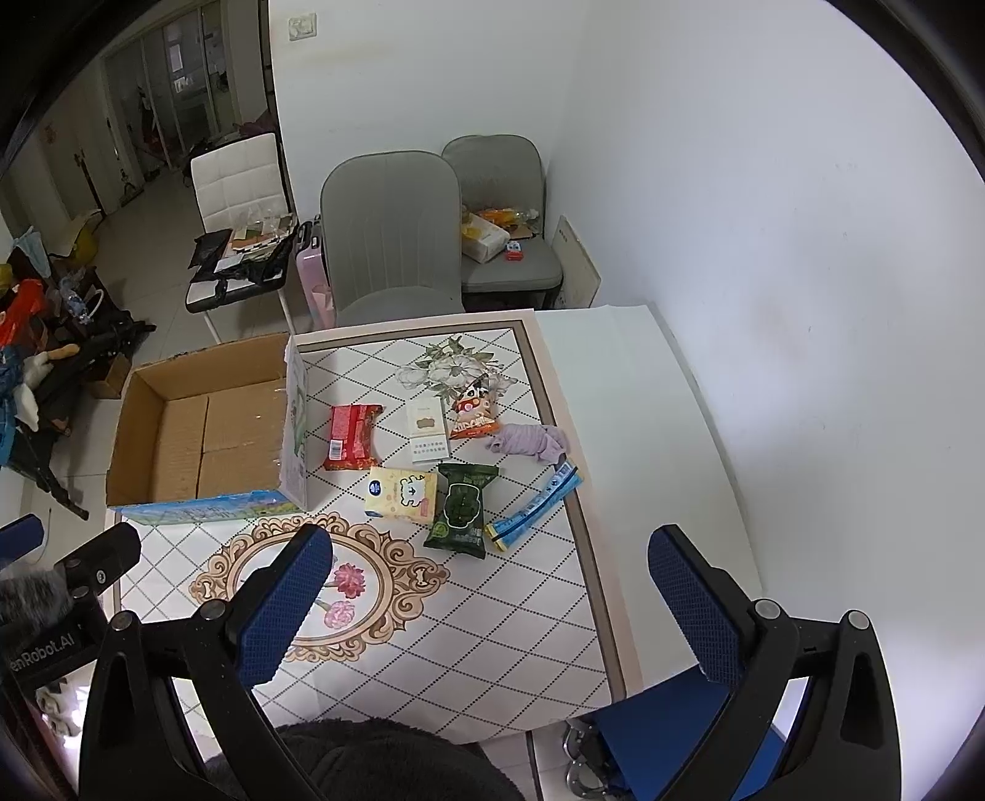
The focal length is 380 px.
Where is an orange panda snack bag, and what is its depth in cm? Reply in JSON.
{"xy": [473, 407], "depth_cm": 57.2}
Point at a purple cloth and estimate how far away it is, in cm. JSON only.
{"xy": [545, 443], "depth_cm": 56.0}
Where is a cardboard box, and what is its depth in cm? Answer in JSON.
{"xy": [210, 429], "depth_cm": 53.9}
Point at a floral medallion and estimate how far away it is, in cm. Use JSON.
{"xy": [377, 585], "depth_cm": 47.4}
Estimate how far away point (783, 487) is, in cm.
49.4
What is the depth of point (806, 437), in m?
0.44
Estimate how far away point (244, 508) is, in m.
0.43
